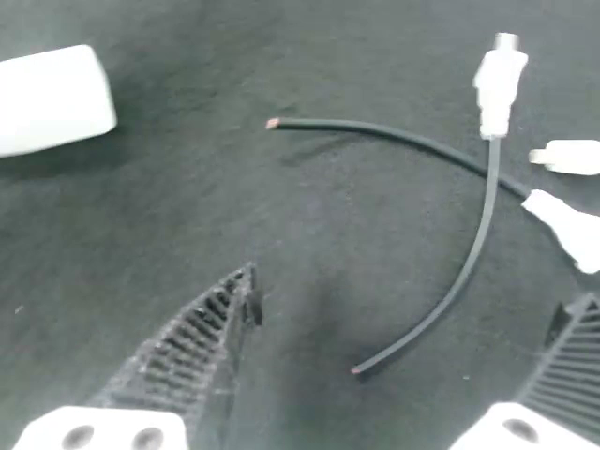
When the spot at (64,200) and the spot at (386,161) are compared by camera distance, the farther is the spot at (386,161).
Between the spot at (476,157) and the spot at (177,266), the one that comes first in depth is the spot at (177,266).
The spot at (280,305) has a depth from the camera of 17.0 centimetres.
Looking at the spot at (246,262) and the spot at (450,112), what sits nearer the lens is the spot at (246,262).
The real-world distance between the spot at (64,200) and the spot at (177,266) is approximately 5.3 centimetres.
